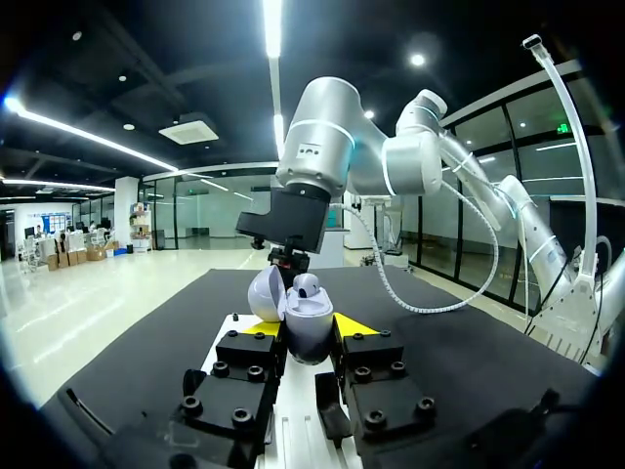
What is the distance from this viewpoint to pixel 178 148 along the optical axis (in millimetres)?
3655

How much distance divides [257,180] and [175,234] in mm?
2723

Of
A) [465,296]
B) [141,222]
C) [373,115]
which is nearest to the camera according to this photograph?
[465,296]

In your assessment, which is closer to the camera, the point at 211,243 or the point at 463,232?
the point at 463,232

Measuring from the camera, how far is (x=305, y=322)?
107mm

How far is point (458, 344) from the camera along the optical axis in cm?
21.9

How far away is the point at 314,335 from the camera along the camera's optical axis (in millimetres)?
109

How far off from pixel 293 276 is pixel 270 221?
0.070m

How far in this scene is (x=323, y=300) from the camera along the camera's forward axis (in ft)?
0.397

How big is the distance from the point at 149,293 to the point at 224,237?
3.087m

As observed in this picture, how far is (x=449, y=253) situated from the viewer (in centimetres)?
264.7

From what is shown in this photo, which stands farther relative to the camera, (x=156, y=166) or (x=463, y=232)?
(x=156, y=166)

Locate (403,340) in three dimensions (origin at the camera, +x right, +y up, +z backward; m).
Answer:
(0.130, -0.152, -0.259)

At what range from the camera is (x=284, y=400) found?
15.3 centimetres

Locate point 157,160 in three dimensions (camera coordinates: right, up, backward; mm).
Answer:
(-3795, 1853, -3589)

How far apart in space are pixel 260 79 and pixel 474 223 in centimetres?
346.0

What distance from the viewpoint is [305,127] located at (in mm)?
244

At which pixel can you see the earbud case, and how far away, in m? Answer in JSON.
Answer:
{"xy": [308, 321], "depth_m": 0.107}
